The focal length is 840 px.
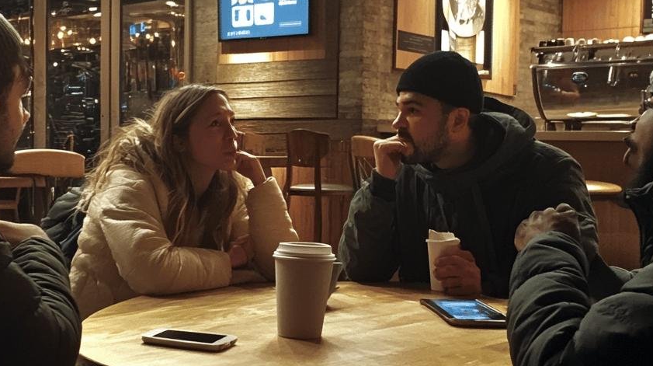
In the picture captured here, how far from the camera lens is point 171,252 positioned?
208 cm

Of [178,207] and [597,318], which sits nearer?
[597,318]

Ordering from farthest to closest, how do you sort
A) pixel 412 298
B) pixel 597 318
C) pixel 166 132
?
pixel 166 132, pixel 412 298, pixel 597 318

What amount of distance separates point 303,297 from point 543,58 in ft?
17.3

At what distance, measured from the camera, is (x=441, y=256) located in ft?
6.96

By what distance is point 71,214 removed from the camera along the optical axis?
2528 mm

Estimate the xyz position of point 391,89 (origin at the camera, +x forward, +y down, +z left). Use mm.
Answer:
(7715, -853, -597)

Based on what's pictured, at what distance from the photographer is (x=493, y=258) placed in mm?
2398

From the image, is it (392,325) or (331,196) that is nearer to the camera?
(392,325)

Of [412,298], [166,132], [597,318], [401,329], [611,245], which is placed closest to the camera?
[597,318]

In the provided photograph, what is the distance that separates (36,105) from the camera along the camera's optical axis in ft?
31.8

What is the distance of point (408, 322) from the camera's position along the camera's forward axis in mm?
1752

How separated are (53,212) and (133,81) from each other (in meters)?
6.50

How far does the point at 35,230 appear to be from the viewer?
1628 mm

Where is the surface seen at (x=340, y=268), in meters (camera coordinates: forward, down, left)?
(1.97, 0.20, -0.03)

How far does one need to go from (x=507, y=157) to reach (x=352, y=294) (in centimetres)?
64

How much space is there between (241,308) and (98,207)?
0.53 m

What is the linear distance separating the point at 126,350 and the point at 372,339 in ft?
1.47

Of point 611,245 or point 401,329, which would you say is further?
point 611,245

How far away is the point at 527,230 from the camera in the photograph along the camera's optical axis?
1663mm

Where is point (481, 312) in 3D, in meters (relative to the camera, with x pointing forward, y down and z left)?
(1.83, 0.28, -0.33)

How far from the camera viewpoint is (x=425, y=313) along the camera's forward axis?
1.86 m

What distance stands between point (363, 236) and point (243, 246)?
361 mm
